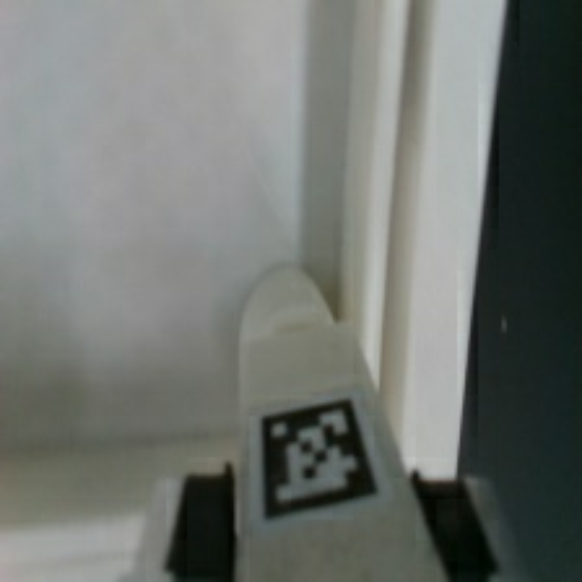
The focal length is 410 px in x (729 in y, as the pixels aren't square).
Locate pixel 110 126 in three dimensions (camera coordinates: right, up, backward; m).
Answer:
(-0.056, 0.027, -0.125)

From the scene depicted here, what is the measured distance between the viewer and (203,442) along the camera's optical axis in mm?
144

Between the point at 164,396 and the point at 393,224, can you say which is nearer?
the point at 393,224

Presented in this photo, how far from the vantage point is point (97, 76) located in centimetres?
12.2

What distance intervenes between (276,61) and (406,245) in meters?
0.05

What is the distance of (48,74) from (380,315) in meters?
0.10

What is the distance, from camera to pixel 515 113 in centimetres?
15.1

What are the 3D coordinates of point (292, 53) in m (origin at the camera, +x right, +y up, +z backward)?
(-0.001, 0.042, -0.131)

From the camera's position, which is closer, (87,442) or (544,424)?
(87,442)

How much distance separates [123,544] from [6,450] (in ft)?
0.16

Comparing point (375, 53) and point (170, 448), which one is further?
point (170, 448)

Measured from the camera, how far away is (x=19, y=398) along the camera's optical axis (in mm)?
133

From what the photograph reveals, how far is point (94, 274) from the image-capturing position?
0.13 m

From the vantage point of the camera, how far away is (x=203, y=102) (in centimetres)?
12.9

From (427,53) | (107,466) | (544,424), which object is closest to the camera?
(427,53)

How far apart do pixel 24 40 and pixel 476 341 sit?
0.17 meters

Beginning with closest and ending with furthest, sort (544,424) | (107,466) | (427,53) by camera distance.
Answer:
(427,53) → (107,466) → (544,424)

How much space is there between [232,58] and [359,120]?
4.1cm

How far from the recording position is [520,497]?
0.590 feet

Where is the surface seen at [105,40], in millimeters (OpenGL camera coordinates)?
(-56, 41, -121)

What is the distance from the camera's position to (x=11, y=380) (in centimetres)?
13.2

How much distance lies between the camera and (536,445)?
177 mm

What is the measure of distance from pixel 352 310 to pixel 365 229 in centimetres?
1.7
